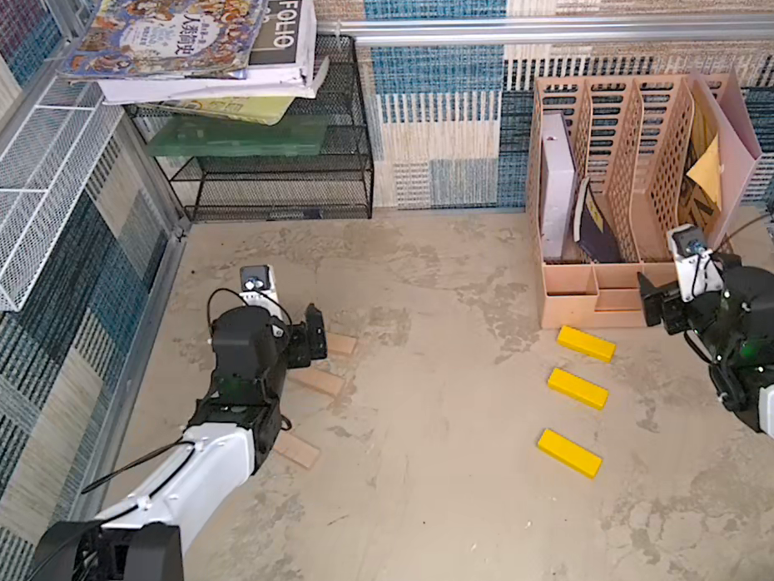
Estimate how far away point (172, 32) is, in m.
0.834
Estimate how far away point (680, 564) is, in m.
0.827
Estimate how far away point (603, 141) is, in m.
1.162
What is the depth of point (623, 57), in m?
1.029
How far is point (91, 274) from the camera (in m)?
0.990
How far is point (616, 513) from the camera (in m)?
0.870
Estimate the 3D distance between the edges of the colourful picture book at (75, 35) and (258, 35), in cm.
23.8
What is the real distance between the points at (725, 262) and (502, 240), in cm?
45.3
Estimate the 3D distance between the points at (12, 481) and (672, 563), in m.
0.854
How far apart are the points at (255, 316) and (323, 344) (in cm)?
15.4
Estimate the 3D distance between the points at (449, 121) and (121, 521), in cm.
83.0
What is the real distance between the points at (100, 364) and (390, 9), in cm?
72.1
